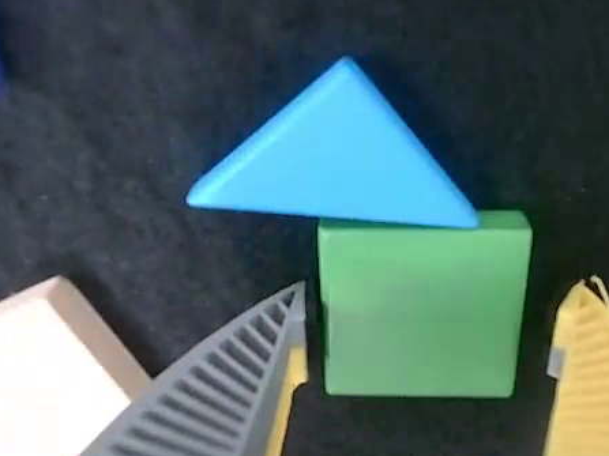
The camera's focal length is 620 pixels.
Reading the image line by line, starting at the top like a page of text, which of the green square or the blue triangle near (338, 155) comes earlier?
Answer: the blue triangle
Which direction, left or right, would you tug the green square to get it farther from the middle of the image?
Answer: right
